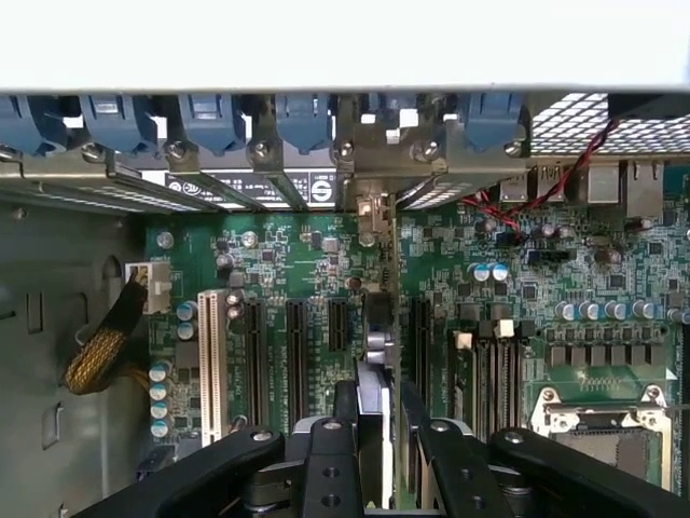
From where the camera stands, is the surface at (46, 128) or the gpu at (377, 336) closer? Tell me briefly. The surface at (46, 128) sits closer.
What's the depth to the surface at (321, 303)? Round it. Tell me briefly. Close to 21 cm.
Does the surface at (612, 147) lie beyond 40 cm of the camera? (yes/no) no
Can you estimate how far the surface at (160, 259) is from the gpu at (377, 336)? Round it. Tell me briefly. ~12 cm
